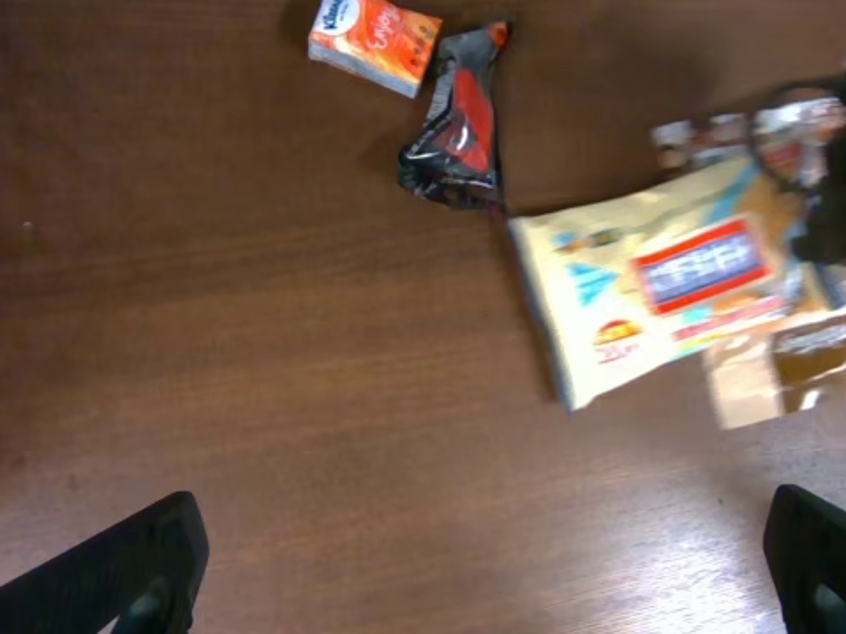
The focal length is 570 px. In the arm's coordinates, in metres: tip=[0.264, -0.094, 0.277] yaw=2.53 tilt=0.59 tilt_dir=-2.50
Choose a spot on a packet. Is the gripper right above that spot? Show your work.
Packet: at (372, 37)
Going straight down, the gripper lands at: (397, 411)
Error right in the picture ≈ -0.024 m
Error up in the picture ≈ 0.234 m
Picture right, in the arm's axes = (cos(yaw), sin(yaw)) = (cos(2.53), sin(2.53)) = (-0.819, 0.574)
Picture up, in the arm's axes = (-sin(yaw), cos(yaw)) = (-0.574, -0.819)
Move = error right × picture right + error up × picture up = -0.024 × (-0.819, 0.574) + 0.234 × (-0.574, -0.819) = (-0.115, -0.205) m
Goal = tip + move = (0.264, -0.094) + (-0.115, -0.205) = (0.149, -0.299) m
Length of the move = √((-0.115)² + (-0.205)²) = 0.235 m
Lined up (within 0.02 m)? 0.235 ≥ 0.02, so no
